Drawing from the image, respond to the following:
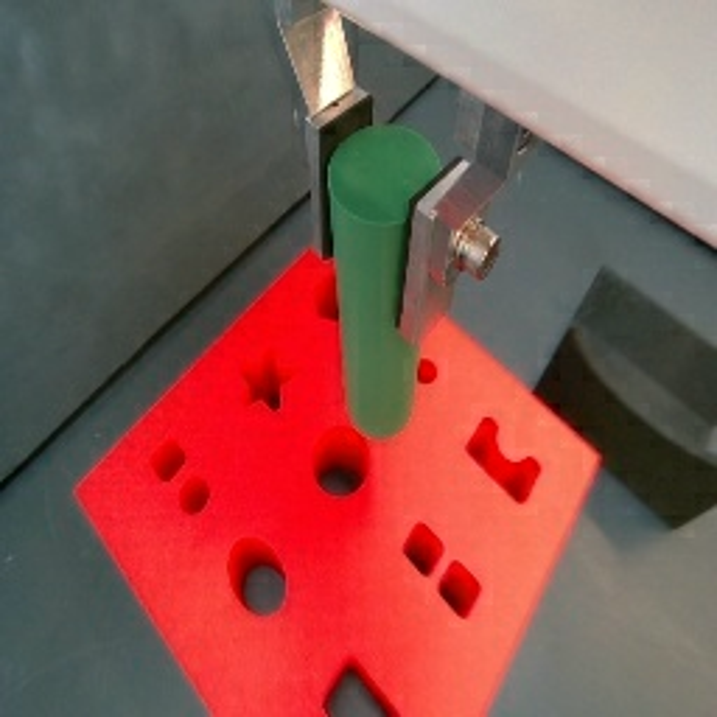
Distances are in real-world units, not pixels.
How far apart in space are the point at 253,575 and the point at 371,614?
0.085 meters

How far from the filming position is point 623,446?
302mm

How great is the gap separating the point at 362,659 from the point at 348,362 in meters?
0.128

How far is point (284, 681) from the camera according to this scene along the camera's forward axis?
0.218 meters

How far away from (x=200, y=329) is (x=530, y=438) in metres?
0.257

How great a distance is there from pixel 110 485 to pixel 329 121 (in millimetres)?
218

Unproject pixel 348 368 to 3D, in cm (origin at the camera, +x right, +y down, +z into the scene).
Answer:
(-0.1, 0.2, 16.9)

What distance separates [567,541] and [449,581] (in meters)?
0.102

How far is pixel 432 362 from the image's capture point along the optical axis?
29.9 cm

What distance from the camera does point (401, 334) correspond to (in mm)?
137

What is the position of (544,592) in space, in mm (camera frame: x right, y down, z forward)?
(130, 115, 290)

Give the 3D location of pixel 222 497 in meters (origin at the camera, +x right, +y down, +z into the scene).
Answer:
(-0.075, 0.060, 0.256)

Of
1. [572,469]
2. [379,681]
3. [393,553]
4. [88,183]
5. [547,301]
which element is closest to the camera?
[379,681]

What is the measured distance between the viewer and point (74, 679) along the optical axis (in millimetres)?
259

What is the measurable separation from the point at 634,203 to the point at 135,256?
1.554ft

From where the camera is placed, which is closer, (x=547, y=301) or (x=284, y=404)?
(x=284, y=404)

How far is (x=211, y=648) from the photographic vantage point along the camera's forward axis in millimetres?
223

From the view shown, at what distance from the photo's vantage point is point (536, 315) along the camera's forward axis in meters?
0.380

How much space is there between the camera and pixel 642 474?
0.302 meters

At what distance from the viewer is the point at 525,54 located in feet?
0.221

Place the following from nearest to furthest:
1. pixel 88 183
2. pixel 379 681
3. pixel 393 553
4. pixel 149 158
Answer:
pixel 379 681 → pixel 393 553 → pixel 88 183 → pixel 149 158

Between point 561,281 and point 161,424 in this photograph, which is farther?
point 561,281

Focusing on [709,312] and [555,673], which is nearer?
[555,673]
